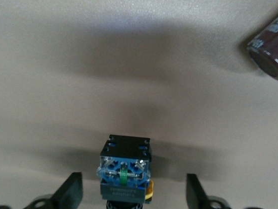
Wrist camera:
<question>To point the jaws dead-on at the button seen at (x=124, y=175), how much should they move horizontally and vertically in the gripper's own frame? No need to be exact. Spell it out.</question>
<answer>left by six millimetres, up by sixteen millimetres</answer>
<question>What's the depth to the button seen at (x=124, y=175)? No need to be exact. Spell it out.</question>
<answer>one hundred thirty-five millimetres</answer>
